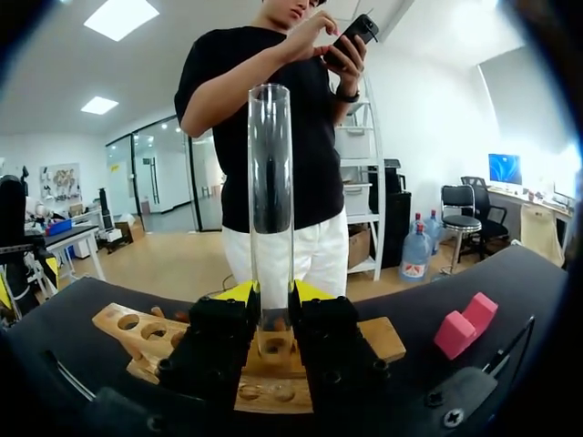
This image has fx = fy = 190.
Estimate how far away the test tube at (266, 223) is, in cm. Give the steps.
Real span ≈ 2.1 cm
Edges: (250, 224), (293, 223)
Apparent span = sqrt((293 - 250)^2 + (224 - 223)^2) = 43 px
Distance from the camera = focal length * real span / apparent span = 190 * 2.1 / 43 = 9.3 cm
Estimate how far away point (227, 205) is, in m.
0.47
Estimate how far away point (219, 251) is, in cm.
243.7
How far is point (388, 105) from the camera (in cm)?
153.3
